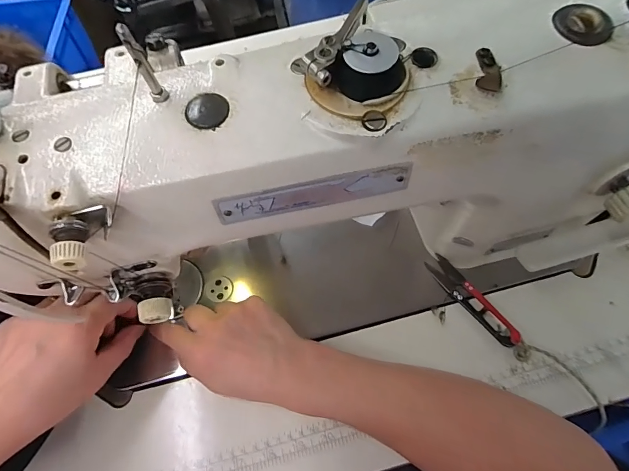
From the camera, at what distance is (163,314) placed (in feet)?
0.826

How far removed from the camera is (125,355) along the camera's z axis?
330 millimetres

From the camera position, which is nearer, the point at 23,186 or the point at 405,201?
the point at 23,186

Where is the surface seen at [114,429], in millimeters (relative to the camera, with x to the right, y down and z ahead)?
(-176, 171, 339)

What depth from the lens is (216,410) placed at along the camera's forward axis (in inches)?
13.32

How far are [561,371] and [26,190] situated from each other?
0.412 metres

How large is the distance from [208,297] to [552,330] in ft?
1.163

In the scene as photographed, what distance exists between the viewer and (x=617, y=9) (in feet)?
0.660

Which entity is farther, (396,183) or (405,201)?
(405,201)

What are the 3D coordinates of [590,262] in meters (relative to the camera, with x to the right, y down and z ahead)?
(0.278, 0.027, 0.381)

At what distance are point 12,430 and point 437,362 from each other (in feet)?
1.052

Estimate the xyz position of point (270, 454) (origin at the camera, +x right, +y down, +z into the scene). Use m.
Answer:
(-0.037, 0.185, 0.323)

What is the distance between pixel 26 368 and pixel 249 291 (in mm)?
181

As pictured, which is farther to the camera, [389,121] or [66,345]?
[66,345]

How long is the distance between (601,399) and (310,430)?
9.95 inches

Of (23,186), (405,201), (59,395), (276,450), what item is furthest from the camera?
(276,450)

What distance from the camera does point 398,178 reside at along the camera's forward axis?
8.19 inches

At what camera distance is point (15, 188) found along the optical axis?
17.9cm

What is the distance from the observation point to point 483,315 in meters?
0.361

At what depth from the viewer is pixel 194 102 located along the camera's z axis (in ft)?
0.634

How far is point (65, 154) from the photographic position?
0.186m

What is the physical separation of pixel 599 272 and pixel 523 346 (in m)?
0.121

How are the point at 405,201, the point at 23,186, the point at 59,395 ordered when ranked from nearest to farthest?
the point at 23,186 → the point at 405,201 → the point at 59,395
